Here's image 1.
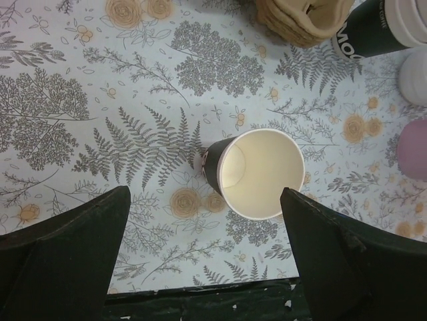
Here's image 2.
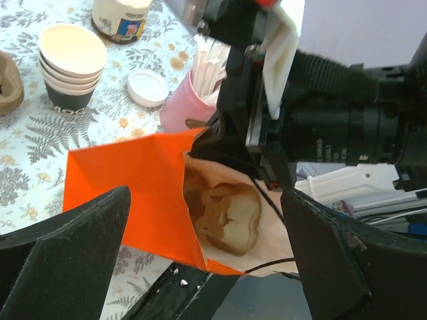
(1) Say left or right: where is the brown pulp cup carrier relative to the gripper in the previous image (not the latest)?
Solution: right
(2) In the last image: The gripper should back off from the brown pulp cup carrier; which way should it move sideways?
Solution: right
